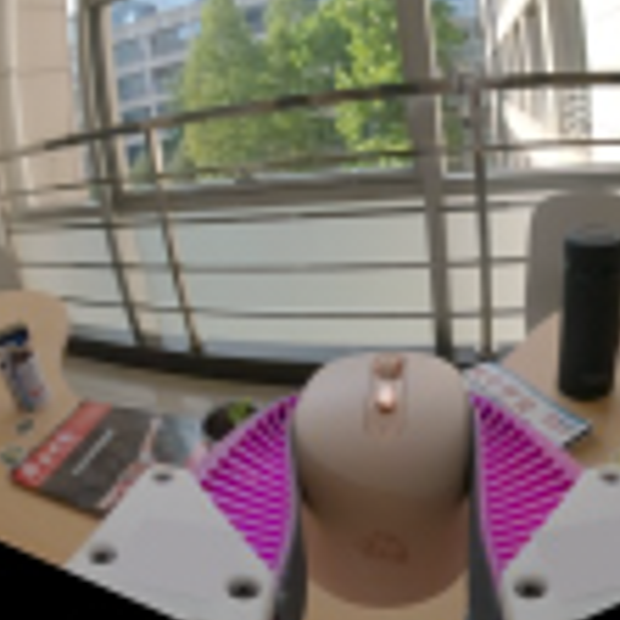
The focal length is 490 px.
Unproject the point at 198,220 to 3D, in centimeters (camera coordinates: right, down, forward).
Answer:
(-48.2, -36.4, 202.8)

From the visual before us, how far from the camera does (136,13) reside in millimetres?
1818

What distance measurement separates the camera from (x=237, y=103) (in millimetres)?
1755

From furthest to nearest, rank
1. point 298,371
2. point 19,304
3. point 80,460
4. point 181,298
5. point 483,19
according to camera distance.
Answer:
point 181,298 > point 298,371 > point 483,19 > point 19,304 > point 80,460

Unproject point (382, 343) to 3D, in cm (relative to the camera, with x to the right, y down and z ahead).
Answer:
(29.4, 14.2, 200.9)

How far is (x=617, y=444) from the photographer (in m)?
0.460

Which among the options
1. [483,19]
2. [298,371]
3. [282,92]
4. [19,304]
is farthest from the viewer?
[298,371]

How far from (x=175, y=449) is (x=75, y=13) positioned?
219.3 cm

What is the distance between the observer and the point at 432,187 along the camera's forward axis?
1.657m

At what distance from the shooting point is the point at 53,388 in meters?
0.780

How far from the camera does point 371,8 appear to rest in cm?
149.8

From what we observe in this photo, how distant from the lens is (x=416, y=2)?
1401mm

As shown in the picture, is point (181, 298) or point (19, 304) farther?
point (181, 298)

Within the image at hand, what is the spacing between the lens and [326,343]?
209.6cm

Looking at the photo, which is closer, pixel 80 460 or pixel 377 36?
pixel 80 460

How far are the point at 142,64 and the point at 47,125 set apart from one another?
82.8cm

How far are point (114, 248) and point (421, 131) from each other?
158.7 cm

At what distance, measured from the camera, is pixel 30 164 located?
7.778 feet

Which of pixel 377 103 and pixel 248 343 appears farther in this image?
pixel 248 343

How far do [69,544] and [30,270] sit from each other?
2707 mm

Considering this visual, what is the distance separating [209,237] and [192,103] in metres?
0.576

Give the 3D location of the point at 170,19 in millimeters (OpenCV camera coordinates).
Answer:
(-650, -1202, 1778)

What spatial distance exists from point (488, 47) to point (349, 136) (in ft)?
2.030
